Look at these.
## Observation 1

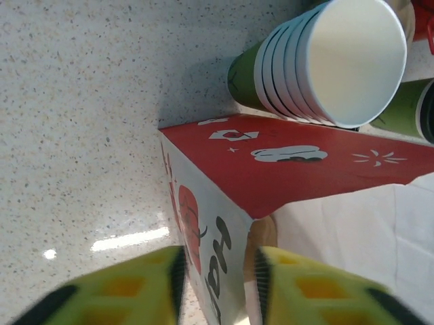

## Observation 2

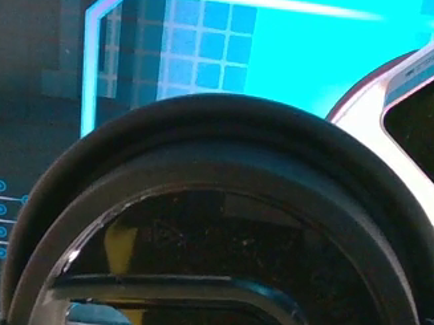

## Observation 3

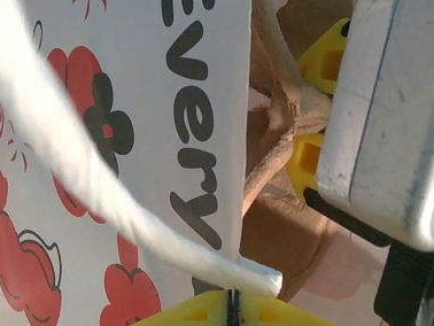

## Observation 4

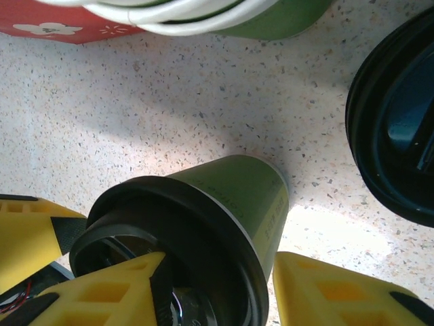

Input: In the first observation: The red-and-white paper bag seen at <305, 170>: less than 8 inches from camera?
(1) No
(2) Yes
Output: 2
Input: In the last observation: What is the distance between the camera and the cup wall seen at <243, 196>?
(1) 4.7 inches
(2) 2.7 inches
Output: 1
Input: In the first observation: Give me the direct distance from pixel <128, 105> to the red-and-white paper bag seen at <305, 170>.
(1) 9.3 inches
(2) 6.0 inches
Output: 1
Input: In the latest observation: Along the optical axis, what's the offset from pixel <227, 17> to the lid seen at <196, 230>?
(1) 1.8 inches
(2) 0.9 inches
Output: 2
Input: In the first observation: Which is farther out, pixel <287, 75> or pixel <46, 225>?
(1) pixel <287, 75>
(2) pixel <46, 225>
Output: 2
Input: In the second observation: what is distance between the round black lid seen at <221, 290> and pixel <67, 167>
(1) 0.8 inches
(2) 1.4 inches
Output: 2
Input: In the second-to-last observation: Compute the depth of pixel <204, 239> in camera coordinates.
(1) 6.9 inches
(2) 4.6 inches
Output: 2
